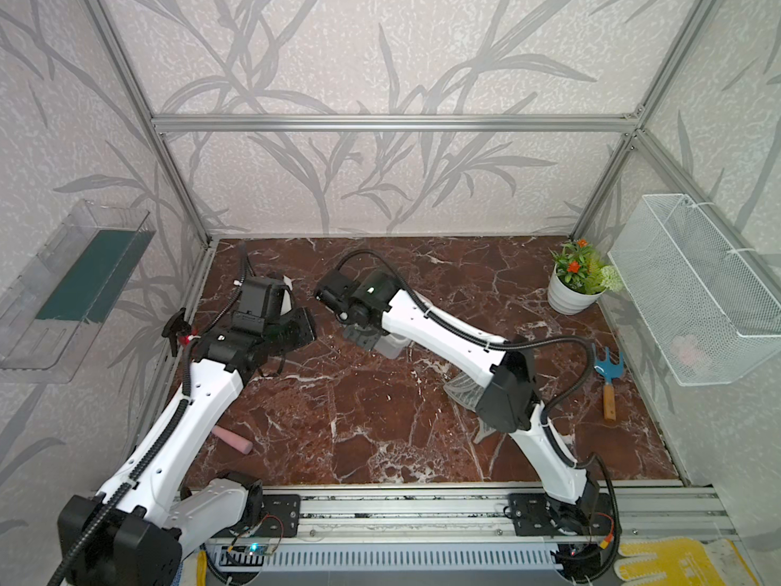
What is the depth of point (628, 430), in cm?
85.9
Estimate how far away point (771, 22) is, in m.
0.67
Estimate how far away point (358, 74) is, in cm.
89.0
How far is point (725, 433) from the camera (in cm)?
75.5
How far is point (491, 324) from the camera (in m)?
1.03
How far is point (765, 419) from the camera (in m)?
0.68
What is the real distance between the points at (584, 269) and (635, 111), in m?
0.41
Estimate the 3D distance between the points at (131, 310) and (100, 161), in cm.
33.7
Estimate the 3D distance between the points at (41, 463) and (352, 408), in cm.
56.5
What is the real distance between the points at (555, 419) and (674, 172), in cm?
59.8
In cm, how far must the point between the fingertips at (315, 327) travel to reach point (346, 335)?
7.3
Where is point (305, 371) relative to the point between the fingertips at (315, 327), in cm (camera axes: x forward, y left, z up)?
15.4, 4.8, -13.0
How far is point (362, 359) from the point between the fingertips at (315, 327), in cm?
22.2
